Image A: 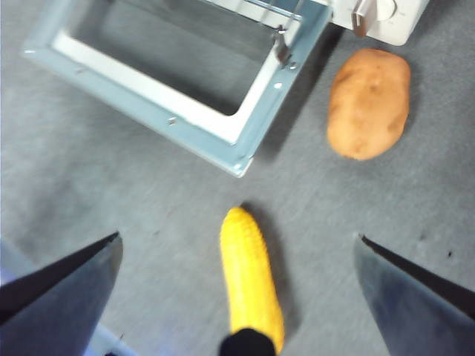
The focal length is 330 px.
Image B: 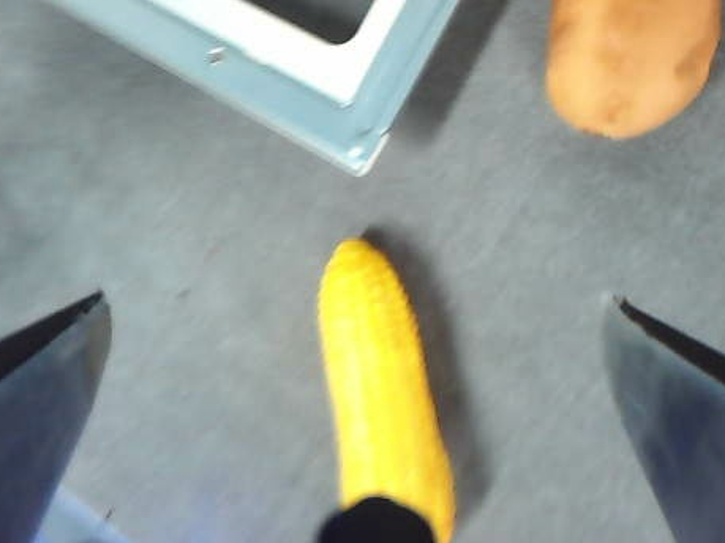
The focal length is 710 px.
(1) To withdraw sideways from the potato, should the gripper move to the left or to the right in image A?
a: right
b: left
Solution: b
